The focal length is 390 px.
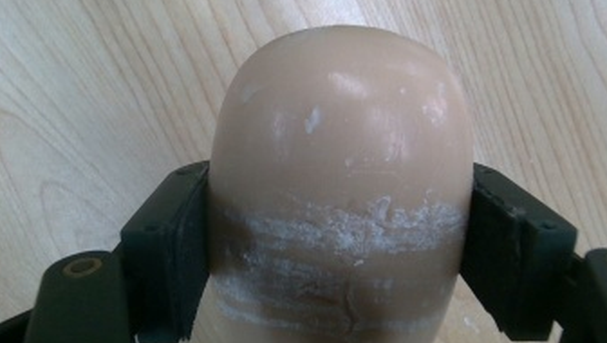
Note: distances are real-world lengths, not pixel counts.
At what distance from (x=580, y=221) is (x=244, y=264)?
6.12 inches

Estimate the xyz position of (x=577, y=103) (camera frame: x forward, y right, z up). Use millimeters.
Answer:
(151, 107, 26)

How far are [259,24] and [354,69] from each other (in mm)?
79

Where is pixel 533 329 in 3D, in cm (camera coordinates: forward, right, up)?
(7.2, 4.3, -3.0)

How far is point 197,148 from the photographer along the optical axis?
145 mm

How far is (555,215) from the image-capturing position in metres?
0.071

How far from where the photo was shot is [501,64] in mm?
146

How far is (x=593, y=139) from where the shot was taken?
15.5cm

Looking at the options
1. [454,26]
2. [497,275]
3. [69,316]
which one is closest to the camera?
[69,316]

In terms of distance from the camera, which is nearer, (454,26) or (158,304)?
(158,304)

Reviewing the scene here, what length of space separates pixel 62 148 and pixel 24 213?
0.096 feet

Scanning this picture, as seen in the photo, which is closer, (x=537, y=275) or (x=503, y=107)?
(x=537, y=275)

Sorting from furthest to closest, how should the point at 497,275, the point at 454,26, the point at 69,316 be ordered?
the point at 454,26 → the point at 497,275 → the point at 69,316

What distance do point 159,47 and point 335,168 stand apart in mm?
96

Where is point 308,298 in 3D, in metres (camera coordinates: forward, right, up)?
(0.071, 0.001, -0.023)

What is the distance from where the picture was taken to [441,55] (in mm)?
144

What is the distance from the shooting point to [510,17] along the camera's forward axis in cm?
14.3

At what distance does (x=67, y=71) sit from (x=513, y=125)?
0.164m

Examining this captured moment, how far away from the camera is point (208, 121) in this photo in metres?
0.142

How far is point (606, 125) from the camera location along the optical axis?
0.505 feet

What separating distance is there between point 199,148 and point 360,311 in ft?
0.312

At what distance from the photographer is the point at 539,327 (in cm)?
7.2

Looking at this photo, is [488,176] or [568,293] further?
[488,176]
